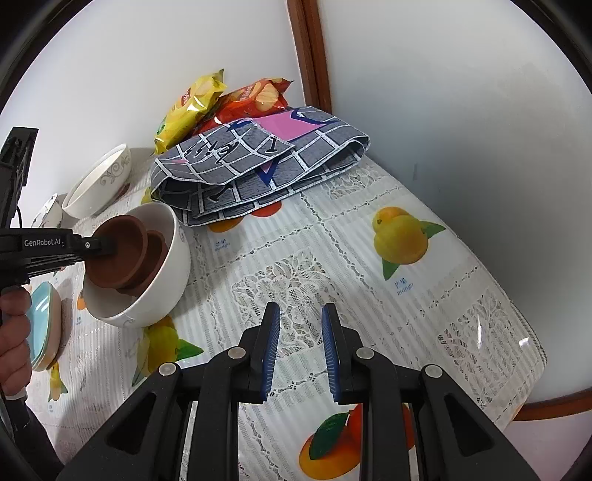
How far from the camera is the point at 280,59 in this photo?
15.78 inches

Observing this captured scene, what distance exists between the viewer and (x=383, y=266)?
0.593 feet

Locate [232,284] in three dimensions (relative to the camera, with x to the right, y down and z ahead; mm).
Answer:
(-59, 28, 191)

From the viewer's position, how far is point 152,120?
37.8 cm

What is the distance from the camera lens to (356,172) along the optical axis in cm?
25.1

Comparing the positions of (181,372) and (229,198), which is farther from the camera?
(229,198)

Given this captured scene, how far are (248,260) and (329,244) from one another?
7.4 centimetres

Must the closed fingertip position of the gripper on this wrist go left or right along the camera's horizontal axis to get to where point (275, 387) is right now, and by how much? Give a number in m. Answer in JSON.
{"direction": "left", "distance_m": 0.019}

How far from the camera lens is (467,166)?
0.808ft

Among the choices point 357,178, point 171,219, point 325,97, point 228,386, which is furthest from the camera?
point 325,97

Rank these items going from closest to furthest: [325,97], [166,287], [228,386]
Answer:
[228,386] < [166,287] < [325,97]

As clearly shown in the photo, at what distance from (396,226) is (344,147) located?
9.6 centimetres

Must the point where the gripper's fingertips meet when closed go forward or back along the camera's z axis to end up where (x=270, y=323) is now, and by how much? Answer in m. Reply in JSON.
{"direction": "back", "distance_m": 0.032}

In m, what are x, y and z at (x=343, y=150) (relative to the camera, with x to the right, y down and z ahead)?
(0.046, -0.109, 0.225)

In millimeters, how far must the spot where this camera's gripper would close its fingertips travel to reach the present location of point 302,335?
38

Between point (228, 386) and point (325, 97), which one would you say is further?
point (325, 97)

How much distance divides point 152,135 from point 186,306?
463mm

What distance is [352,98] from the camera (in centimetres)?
40.6

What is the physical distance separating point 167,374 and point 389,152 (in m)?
0.473

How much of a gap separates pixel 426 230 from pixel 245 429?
22.6cm

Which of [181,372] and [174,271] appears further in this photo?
[174,271]

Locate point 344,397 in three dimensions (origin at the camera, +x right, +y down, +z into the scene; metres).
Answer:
(0.015, 0.048, 0.064)

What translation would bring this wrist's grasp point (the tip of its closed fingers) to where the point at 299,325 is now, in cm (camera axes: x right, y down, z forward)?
(-0.2, 1.8, 3.4)

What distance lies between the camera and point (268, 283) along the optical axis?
0.610 feet

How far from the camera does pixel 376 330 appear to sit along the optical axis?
0.498 ft

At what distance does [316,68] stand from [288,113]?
10.75 inches

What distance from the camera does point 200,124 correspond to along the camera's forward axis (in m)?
0.354
